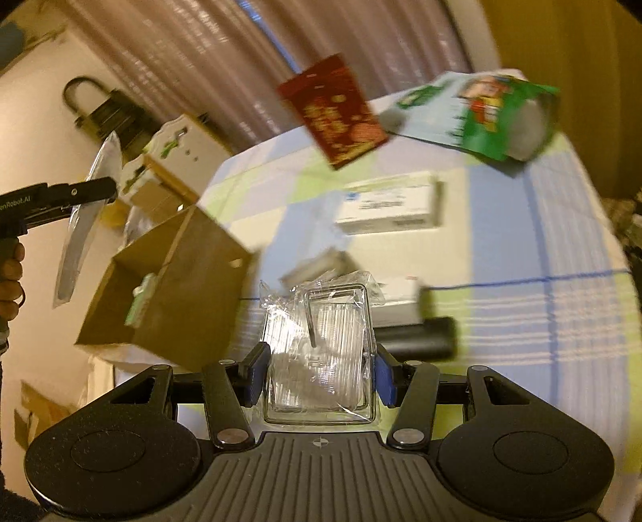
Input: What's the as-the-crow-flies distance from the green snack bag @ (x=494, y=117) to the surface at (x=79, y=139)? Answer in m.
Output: 2.057
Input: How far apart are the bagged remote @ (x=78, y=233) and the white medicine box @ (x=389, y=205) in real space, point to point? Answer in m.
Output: 0.313
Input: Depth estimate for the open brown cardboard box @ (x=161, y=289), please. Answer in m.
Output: 0.310
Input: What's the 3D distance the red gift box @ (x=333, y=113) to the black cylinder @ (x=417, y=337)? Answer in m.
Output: 0.330
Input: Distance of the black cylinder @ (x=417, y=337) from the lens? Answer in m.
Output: 0.248
